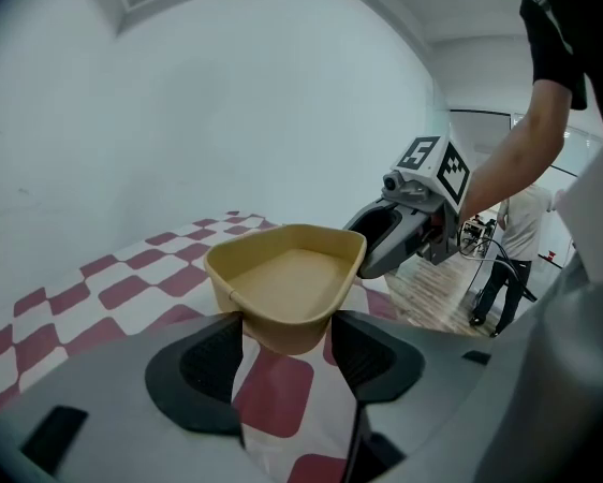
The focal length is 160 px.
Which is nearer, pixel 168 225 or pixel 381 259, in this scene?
pixel 381 259

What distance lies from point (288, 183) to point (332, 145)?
0.351 metres

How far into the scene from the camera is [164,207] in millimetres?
550

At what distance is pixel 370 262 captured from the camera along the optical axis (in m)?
0.163

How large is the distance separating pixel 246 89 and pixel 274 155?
0.332 meters

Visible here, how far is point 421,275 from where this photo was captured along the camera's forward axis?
5.996ft

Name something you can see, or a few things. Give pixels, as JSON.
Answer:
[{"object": "container", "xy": [287, 276]}]

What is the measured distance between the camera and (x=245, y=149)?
2.080 feet

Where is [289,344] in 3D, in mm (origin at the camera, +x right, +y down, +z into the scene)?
(-6, 61, 88)

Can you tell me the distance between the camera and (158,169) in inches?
18.85

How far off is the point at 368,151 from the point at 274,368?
4.013 feet

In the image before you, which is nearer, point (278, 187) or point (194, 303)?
point (194, 303)

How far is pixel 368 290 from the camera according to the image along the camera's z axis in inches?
12.19

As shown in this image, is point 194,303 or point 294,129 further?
point 294,129

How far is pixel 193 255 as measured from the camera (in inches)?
12.74

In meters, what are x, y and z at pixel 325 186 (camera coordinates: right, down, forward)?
(0.146, -0.327, 0.926)

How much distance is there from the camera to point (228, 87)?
0.477m

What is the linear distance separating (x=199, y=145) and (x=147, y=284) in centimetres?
59.6
